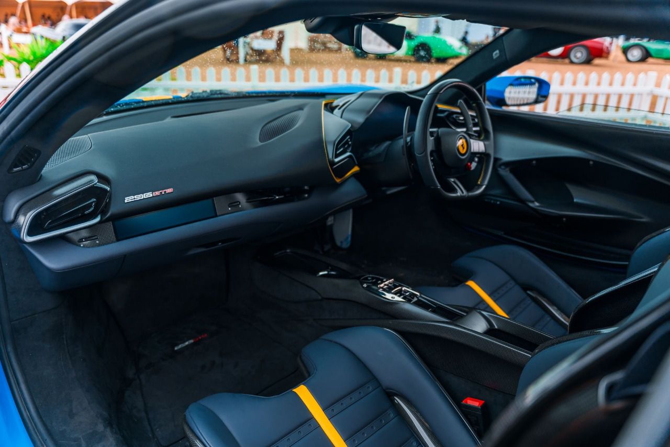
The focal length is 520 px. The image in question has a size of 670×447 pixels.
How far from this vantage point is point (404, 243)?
2.85m

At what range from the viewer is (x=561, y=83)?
5.46m

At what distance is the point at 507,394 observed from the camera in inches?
55.2

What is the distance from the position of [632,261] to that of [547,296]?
29.7 inches

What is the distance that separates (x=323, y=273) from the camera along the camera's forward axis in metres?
2.27

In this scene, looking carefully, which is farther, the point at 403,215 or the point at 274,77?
the point at 274,77

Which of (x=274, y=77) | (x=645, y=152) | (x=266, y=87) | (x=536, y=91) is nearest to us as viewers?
(x=645, y=152)

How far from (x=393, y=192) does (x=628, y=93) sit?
11.1 ft

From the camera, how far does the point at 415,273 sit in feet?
8.84

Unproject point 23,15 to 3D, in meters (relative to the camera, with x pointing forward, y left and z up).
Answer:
(6.78, 4.06, 2.71)

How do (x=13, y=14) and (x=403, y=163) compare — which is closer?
(x=403, y=163)

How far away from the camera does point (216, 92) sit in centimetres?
245

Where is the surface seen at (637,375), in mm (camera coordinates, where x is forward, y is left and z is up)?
(484, -282, -141)

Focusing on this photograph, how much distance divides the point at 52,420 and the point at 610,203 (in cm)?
224

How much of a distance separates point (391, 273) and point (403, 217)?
0.34m

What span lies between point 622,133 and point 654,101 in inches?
60.4

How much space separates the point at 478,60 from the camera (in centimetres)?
244

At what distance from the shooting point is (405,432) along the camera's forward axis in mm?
1420

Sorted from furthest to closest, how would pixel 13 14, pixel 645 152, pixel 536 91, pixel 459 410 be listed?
1. pixel 13 14
2. pixel 536 91
3. pixel 645 152
4. pixel 459 410

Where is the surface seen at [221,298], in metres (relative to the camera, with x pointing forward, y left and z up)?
(2.56, 0.56, -0.37)

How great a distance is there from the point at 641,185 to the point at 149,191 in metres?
1.96

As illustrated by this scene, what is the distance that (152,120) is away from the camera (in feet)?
6.82

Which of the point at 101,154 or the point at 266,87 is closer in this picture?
the point at 101,154
